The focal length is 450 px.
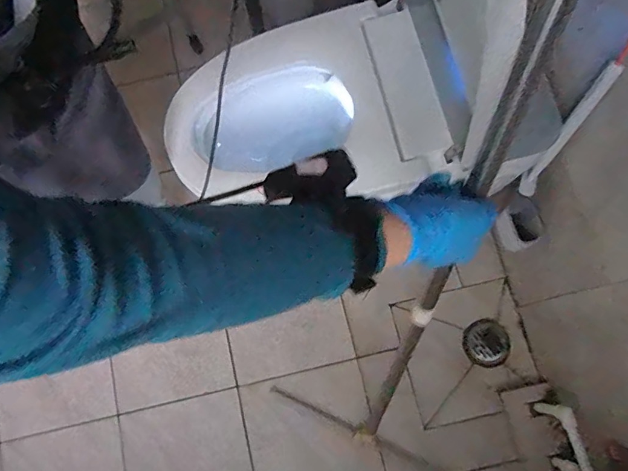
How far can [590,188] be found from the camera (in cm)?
77.3

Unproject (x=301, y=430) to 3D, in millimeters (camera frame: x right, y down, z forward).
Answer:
(-30, 459, 1057)

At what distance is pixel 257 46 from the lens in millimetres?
831

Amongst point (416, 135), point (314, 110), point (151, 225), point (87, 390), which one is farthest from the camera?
point (87, 390)

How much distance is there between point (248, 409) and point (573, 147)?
867 millimetres

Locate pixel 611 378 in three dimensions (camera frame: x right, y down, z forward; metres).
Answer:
(0.565, 0.273, 0.879)

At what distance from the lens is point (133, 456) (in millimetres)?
1051

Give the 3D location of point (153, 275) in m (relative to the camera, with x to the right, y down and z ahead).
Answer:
(-0.082, 0.020, 0.227)

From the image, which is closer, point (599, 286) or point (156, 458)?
point (599, 286)

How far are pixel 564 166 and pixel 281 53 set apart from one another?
0.540 meters

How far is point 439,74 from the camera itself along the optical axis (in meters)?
0.799

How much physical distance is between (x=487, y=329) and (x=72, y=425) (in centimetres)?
103.3

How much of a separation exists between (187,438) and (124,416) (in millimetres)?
162

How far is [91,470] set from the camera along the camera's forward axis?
3.397ft

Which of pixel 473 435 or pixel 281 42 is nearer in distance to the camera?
pixel 281 42

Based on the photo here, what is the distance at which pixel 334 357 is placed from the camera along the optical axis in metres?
1.108

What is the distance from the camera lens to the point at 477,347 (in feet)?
3.678

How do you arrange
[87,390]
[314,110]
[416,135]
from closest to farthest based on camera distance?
[416,135], [314,110], [87,390]

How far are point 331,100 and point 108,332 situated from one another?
834 millimetres

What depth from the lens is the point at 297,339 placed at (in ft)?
3.686

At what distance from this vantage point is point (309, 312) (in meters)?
1.140

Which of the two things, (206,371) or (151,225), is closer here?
(151,225)

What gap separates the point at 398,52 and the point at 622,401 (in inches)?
30.50
